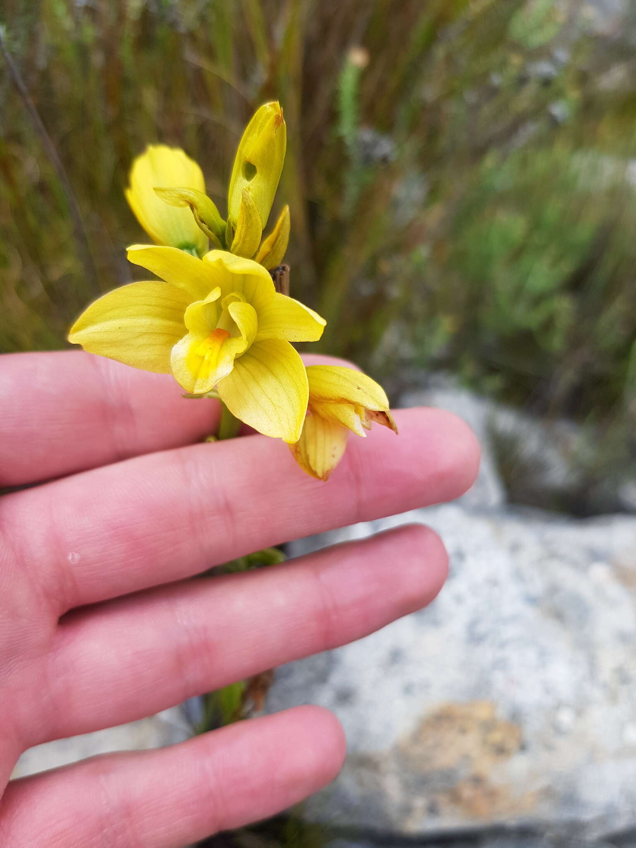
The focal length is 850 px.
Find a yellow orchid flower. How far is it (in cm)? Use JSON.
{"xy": [208, 334], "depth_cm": 15.2}
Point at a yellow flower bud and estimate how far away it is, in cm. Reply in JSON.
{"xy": [258, 162], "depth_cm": 14.4}
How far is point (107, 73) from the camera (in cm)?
21.8
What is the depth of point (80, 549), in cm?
18.7
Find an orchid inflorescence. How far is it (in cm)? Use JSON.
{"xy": [229, 303], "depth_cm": 15.3}
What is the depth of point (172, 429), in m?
0.21
